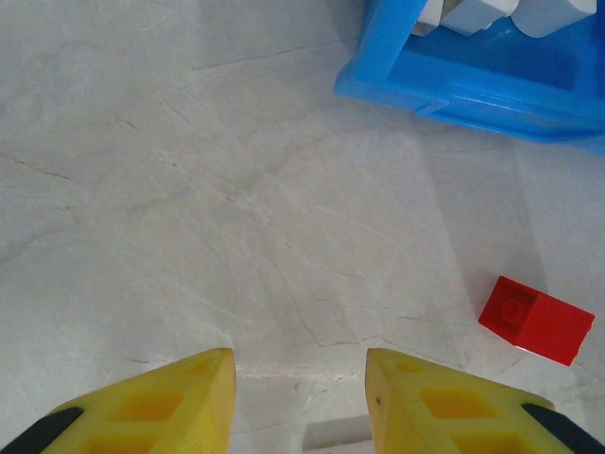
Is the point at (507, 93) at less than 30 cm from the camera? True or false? True.
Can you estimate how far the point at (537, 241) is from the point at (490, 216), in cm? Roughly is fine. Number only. 4
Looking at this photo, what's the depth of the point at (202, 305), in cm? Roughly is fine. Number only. 20
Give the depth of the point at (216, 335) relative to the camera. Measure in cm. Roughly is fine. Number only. 20
